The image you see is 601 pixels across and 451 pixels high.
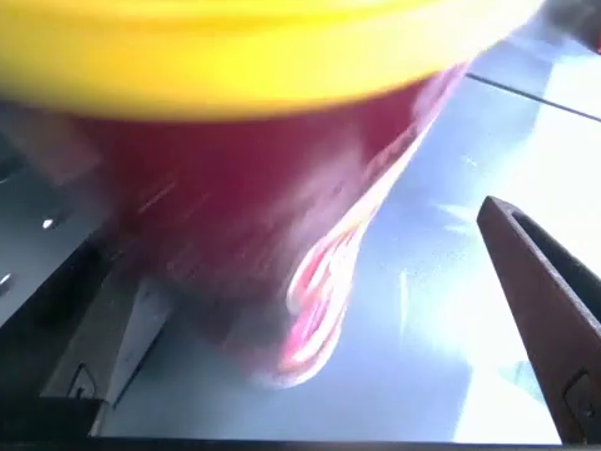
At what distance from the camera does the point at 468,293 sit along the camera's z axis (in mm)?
229

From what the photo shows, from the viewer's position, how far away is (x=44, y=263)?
0.107 metres

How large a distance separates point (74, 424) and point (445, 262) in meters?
0.210

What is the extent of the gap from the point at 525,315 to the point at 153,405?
0.571 ft

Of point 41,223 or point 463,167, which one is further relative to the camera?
point 463,167

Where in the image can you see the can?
(261, 226)

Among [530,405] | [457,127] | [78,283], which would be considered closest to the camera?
[78,283]

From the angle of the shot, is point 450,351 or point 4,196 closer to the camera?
point 4,196

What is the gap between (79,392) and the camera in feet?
0.247

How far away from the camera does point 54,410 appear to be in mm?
61

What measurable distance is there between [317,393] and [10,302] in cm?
14.5

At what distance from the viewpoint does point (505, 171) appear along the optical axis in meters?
0.261

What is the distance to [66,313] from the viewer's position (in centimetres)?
7.7

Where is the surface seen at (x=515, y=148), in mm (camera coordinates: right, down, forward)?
(138, -50, 268)

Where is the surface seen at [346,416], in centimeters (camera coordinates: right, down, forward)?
(2.2, 9.3, 19.9)

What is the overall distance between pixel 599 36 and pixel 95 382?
0.378 metres

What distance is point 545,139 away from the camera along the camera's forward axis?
0.273 m

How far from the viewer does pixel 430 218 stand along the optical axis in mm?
243
